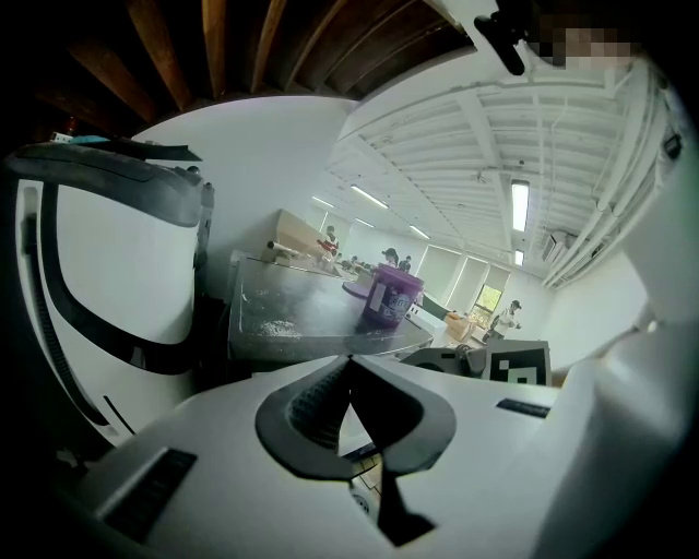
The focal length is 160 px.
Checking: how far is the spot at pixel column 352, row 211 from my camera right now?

~5.00 m

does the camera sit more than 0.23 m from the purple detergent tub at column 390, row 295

yes

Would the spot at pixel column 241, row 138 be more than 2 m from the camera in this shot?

no

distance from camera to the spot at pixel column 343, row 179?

~3.90 m

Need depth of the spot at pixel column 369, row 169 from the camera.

~2.98 m

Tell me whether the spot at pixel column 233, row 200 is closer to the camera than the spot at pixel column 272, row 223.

yes

